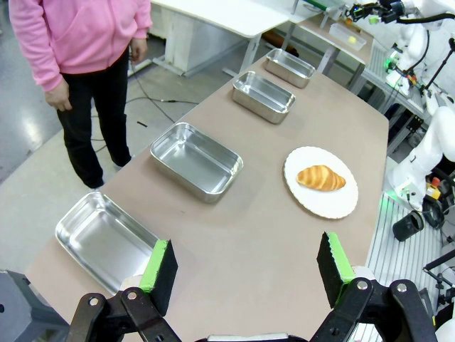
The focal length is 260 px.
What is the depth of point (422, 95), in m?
1.540
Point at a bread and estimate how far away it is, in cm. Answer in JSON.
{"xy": [320, 177], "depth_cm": 61.1}
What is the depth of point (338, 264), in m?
0.108
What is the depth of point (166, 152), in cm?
57.3
